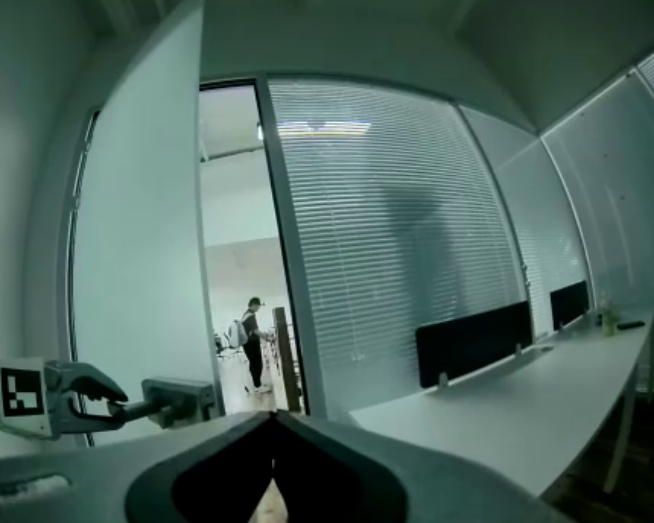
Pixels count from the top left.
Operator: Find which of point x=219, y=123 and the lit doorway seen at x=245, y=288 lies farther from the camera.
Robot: the lit doorway seen at x=245, y=288
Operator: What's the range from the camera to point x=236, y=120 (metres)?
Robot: about 2.15 m
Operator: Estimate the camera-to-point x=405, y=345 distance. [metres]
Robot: about 0.84 m
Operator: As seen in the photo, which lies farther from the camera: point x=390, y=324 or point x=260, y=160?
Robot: point x=260, y=160
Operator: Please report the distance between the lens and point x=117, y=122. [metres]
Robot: about 0.72 m
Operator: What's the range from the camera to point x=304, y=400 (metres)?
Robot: about 0.68 m
